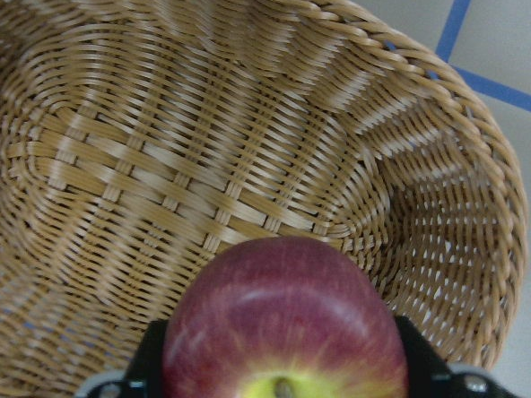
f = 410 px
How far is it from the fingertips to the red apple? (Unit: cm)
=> 5.5 centimeters in a straight line.
